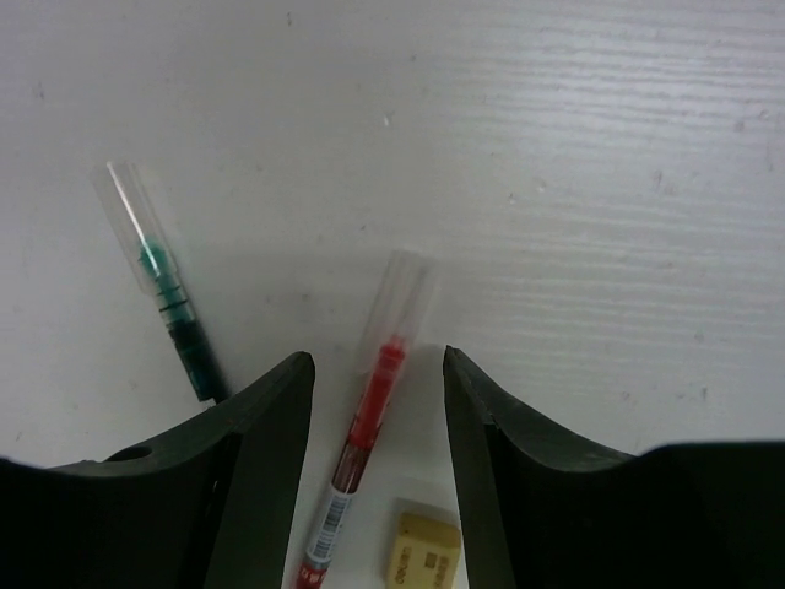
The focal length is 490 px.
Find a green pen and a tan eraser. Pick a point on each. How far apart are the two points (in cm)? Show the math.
Green pen: pixel (166, 295), depth: about 16.1 cm
Tan eraser: pixel (422, 554), depth: about 16.2 cm
Offset across the image: about 12.2 cm
Depth offset = 16.2 - 16.1 = 0.1 cm
Distance = sqrt(offset across the image^2 + depth offset^2) = sqrt(12.2^2 + 0.1^2) = 12.2 cm
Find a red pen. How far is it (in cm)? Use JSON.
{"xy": [374, 417], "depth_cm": 16.0}
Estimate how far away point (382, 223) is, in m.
0.153
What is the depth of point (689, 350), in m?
0.149
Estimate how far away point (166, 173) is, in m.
0.158
